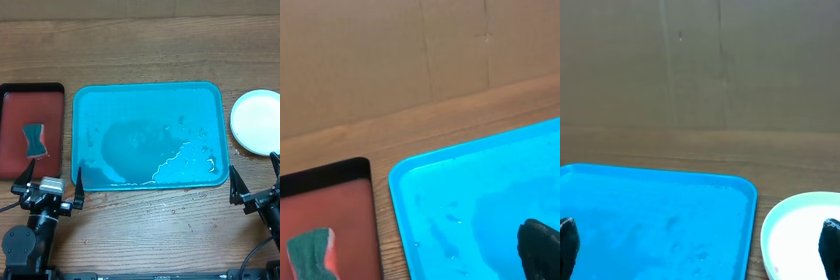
**How far must you still advance to be level with the sponge located at column 312, row 255?
a: 11.6 centimeters
b: 24.1 centimeters
c: 49.8 centimeters**
a

**is the sponge located at column 312, row 255 left of the jaws
a: No
b: Yes**
b

